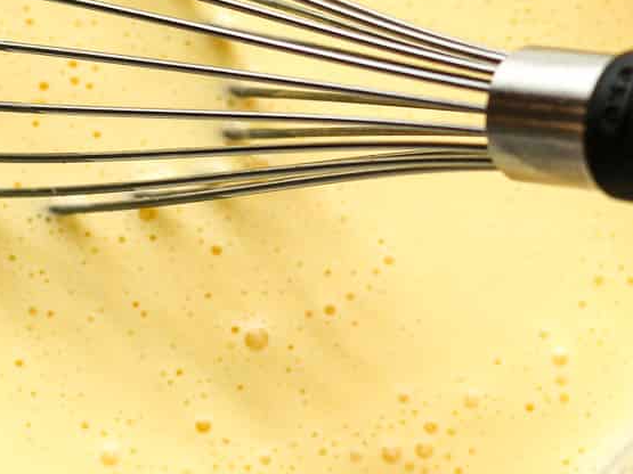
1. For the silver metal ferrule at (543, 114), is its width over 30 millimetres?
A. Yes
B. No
B
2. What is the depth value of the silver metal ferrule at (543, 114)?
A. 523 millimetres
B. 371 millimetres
B
